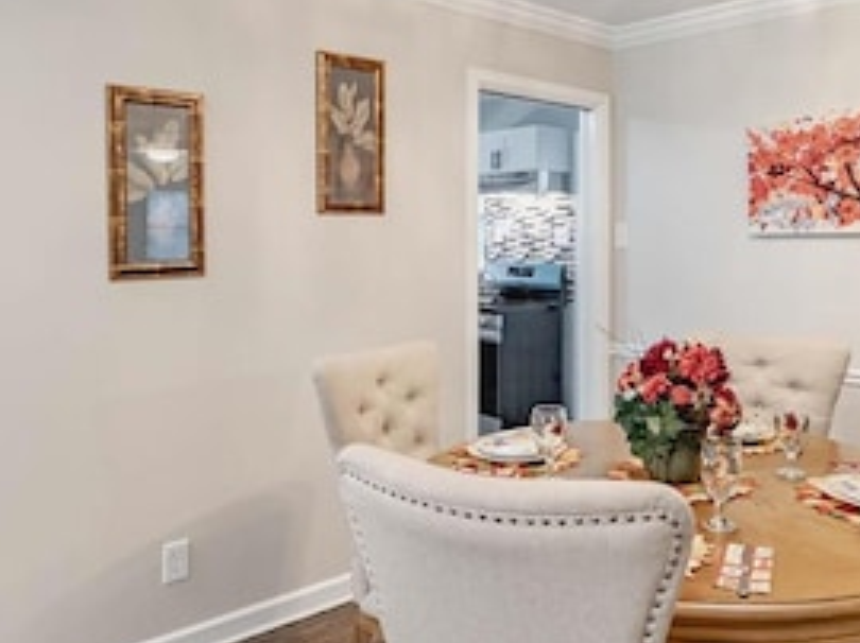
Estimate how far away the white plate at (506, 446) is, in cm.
233.8
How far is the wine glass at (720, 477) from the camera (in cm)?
210.9
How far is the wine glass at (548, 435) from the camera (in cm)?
237.7
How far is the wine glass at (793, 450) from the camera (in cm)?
233.6
